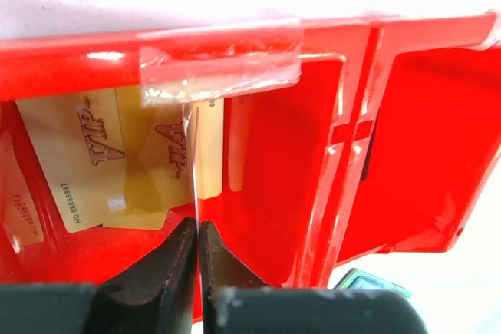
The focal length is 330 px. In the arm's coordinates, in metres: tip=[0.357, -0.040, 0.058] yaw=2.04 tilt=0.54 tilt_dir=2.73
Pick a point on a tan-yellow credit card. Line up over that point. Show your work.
Tan-yellow credit card: pixel (113, 150)
Spot straight below the gripper: (169, 183)
Error right in the image ≈ -0.027 m
Error up in the image ≈ 0.025 m
Image right, in the arm's axes = (cos(yaw), sin(yaw)) = (cos(2.04), sin(2.04)) = (-0.452, 0.892)
Image up, in the arm's axes = (-sin(yaw), cos(yaw)) = (-0.892, -0.452)
Move = error right × image right + error up × image up = -0.027 × (-0.452, 0.892) + 0.025 × (-0.892, -0.452) = (-0.010, -0.035) m
Goal = tip + move = (0.357, -0.040) + (-0.010, -0.035) = (0.347, -0.075) m
Distance to move = √((-0.010)² + (-0.035)²) = 0.036 m
Lined up before moving (within 0.02 m)? 0.036 ≥ 0.02, so no
